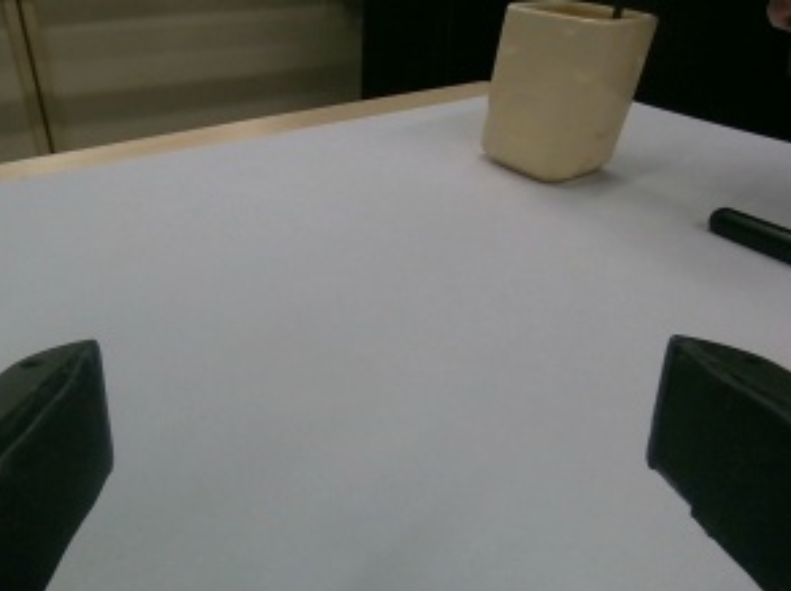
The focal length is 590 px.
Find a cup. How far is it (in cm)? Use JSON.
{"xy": [573, 49], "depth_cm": 37.4}
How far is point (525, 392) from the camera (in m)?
0.242
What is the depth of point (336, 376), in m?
0.245
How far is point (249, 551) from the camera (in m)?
0.178
